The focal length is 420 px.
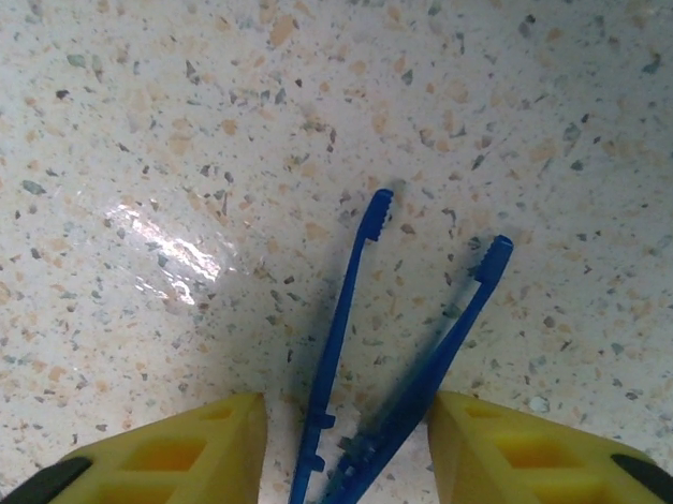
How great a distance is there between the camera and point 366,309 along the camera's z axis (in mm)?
89

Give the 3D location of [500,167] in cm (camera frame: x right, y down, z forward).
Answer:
(3.2, -1.6, 8.1)

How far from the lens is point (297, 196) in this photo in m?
0.084

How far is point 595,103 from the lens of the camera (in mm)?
77

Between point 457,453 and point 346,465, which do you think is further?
point 346,465

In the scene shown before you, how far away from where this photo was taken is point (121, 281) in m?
0.089

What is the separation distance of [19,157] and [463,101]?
3.44 inches

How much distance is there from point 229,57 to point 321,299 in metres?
0.050

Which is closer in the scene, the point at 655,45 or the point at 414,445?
the point at 655,45

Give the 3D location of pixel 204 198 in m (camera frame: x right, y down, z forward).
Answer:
(-0.026, -0.011, 0.084)

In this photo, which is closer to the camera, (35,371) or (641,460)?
(641,460)

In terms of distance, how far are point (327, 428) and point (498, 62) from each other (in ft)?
0.265

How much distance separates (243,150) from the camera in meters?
0.082

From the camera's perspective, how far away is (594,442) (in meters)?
0.065

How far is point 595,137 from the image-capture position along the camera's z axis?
0.079m

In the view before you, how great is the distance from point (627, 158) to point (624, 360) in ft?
0.142

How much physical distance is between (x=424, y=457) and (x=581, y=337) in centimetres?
4.4

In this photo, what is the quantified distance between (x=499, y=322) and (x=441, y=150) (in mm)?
38

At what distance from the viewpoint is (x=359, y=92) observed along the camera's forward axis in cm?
7.8

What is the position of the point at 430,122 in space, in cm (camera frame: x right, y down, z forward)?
(1.8, -2.4, 7.9)

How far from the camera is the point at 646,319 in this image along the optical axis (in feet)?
0.285
